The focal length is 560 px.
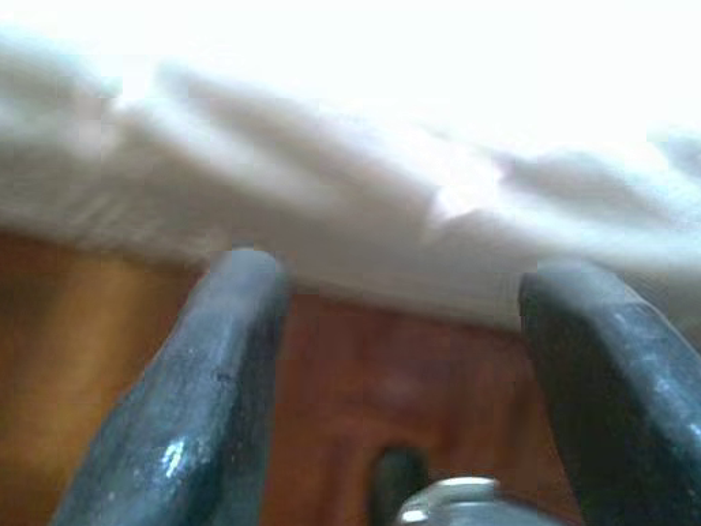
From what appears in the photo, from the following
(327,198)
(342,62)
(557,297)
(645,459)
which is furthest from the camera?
(327,198)

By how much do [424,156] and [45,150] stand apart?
0.189 metres

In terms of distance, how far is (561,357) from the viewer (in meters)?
0.085

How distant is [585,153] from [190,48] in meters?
0.183

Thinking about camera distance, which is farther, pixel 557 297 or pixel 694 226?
pixel 694 226

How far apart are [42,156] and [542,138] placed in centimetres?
24.6

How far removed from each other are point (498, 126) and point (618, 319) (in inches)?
7.41

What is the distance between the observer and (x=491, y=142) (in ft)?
0.805

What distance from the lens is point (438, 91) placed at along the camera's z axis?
24.2 cm

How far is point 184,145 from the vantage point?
10.27 inches

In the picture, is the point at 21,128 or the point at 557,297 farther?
the point at 21,128

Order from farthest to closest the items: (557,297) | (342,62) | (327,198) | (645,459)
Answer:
(327,198) > (342,62) > (557,297) > (645,459)

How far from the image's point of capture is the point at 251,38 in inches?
9.49

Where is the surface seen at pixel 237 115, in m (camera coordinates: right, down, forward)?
(-0.051, -0.067, 0.250)

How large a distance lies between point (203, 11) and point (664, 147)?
0.216 metres

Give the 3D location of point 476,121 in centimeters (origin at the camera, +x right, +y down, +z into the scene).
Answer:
(5.7, -6.3, 24.4)

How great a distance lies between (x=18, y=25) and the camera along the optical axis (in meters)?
0.243

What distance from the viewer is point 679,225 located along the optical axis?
10.01 inches

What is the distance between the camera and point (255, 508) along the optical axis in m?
0.076

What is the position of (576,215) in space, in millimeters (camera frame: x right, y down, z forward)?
(106, -22, 255)

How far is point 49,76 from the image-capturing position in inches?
9.88

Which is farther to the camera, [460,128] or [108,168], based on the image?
[108,168]

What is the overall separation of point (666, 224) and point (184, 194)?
0.242 metres
